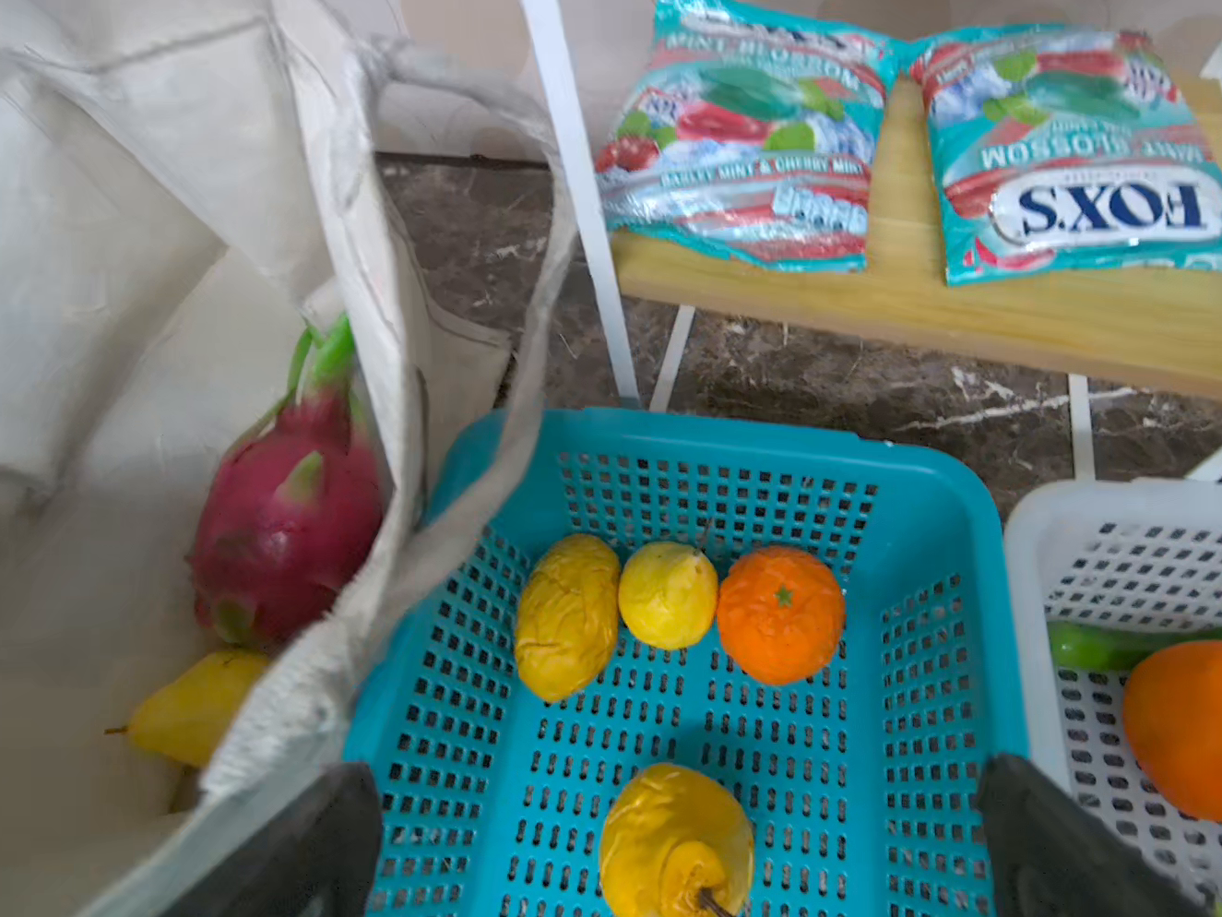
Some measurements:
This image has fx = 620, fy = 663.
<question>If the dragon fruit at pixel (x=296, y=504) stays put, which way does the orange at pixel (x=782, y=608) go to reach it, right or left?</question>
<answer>left</answer>
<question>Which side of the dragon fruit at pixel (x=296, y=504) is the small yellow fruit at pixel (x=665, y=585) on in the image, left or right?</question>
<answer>right</answer>
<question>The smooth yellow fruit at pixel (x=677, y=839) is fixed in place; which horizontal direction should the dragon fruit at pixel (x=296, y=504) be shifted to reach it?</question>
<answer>right</answer>
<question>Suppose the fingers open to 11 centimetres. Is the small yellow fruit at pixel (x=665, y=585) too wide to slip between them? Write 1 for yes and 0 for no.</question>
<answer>0</answer>
